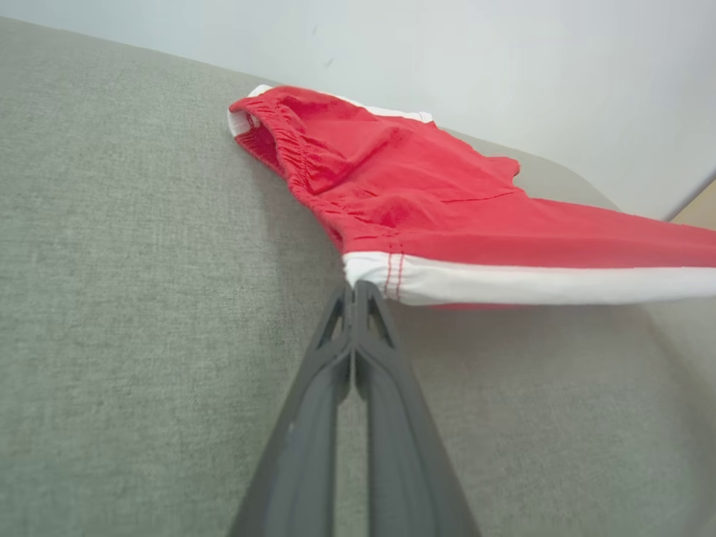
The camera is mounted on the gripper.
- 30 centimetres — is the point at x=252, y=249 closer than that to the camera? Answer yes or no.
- Yes
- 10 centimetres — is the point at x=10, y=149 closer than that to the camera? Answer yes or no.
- No
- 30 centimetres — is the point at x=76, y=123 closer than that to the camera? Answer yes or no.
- Yes
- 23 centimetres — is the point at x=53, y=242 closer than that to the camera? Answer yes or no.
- Yes
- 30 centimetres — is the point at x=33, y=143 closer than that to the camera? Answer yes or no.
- Yes
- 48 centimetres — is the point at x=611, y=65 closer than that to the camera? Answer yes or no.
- No
